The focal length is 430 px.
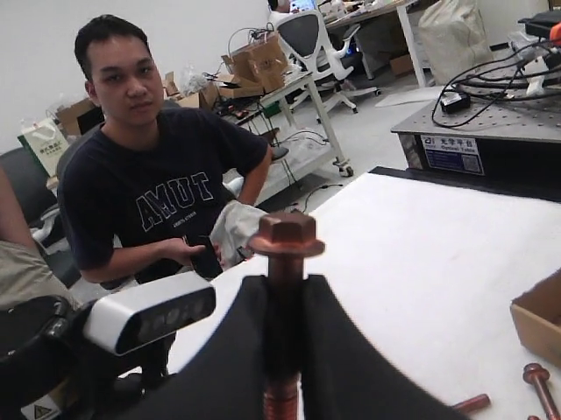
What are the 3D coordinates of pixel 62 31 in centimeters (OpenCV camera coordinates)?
(-165.2, -118.6, 321.9)

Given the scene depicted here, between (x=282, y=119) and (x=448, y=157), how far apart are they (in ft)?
7.917

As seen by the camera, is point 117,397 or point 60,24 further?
point 60,24

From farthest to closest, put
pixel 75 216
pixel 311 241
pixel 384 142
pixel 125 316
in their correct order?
pixel 384 142 → pixel 75 216 → pixel 125 316 → pixel 311 241

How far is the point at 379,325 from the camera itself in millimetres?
482

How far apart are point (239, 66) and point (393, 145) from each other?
94.4 centimetres

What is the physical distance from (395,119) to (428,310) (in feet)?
7.945

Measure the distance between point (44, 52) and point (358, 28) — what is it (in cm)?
236.7

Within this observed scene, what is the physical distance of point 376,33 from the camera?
3548 millimetres

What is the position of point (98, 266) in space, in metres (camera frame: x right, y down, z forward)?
(-0.464, 0.189, 1.076)

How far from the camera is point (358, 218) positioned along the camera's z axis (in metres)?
0.705

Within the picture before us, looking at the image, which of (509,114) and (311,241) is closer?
(311,241)

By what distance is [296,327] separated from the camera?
4.14 inches

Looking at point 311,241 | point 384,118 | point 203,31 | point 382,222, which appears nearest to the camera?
point 311,241

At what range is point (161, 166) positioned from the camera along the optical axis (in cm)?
113.0

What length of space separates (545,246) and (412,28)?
9.261 ft

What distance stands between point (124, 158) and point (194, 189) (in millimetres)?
205

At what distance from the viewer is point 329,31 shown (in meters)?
3.396

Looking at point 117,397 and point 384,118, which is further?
point 384,118

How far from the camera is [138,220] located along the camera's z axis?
1107 millimetres

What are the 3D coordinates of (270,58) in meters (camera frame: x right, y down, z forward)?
(-0.077, -0.689, 2.238)

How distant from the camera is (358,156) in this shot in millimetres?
2500

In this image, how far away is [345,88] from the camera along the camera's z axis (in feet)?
11.427
